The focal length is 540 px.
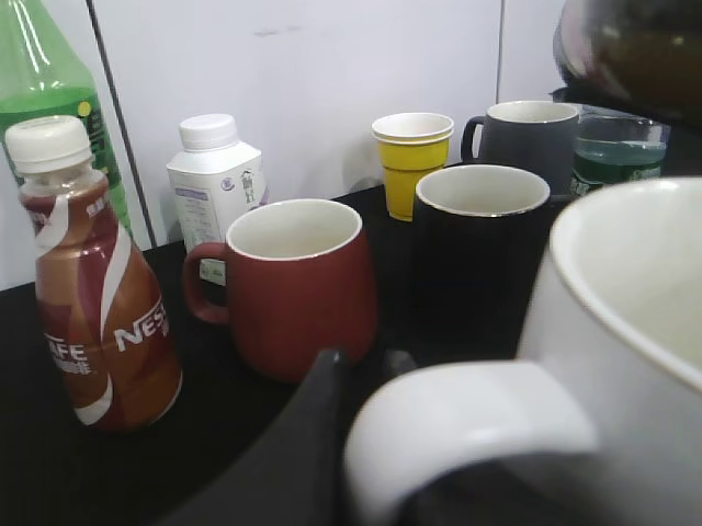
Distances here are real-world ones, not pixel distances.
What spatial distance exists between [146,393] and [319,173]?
315 millimetres

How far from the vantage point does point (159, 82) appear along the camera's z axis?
43.8 cm

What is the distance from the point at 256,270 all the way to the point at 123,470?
11.3 cm

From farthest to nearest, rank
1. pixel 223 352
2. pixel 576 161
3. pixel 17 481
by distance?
pixel 576 161 > pixel 223 352 > pixel 17 481

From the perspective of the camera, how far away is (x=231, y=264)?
293mm

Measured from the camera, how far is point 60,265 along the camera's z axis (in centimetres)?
24.7

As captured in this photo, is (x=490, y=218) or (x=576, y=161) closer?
(x=490, y=218)

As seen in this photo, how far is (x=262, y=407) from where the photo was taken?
288 millimetres

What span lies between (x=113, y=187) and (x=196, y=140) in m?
0.06

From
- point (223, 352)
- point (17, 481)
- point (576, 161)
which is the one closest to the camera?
point (17, 481)

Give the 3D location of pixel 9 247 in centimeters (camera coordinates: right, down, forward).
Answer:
(-26.0, 0.2, 41.4)

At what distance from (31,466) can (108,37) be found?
301 mm

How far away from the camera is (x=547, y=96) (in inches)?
26.67

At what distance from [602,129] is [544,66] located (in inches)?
10.59

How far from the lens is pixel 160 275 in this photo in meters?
0.42

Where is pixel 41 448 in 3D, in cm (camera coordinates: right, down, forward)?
(-15.6, 10.3, 27.3)

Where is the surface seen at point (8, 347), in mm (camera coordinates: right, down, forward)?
(-221, 67, 351)

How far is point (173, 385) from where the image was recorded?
0.29m

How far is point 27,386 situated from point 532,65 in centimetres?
59.9

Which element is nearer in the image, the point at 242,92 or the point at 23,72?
the point at 23,72

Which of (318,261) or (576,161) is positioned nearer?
(318,261)

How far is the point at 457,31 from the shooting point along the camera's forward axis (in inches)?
22.53

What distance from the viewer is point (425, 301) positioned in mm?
343
